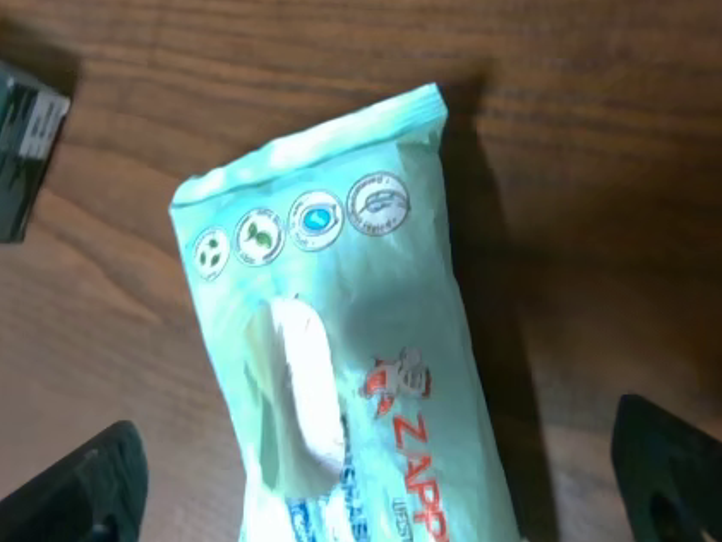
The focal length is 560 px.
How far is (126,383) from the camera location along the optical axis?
0.19m

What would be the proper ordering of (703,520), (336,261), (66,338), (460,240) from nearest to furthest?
(703,520) < (336,261) < (460,240) < (66,338)

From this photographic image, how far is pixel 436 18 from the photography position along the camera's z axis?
14.6cm

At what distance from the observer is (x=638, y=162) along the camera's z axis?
0.411ft

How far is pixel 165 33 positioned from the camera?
18.7cm

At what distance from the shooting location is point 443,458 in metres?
0.11

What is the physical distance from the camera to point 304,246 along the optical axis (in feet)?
0.39

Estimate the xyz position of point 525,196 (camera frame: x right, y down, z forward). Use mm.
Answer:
(40, -18, 136)

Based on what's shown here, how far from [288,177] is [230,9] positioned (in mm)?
86

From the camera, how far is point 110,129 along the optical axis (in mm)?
198

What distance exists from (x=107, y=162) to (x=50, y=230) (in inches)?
1.51

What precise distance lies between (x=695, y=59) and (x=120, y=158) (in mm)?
176

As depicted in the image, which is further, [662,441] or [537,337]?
[537,337]

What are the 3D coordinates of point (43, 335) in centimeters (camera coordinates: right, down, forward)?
(-12.1, 2.5, 21.2)

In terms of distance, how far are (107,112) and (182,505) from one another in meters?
0.14

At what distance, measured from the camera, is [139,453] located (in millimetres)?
96

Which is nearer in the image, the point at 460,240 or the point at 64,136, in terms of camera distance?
the point at 460,240

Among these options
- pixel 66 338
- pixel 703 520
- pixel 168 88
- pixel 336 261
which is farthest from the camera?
pixel 66 338

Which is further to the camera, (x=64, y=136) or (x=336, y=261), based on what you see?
(x=64, y=136)

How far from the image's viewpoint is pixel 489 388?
0.14 meters

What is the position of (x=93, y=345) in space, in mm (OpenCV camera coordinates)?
(-96, 27, 201)

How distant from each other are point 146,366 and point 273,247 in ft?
0.31

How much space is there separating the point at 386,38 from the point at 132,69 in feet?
0.32
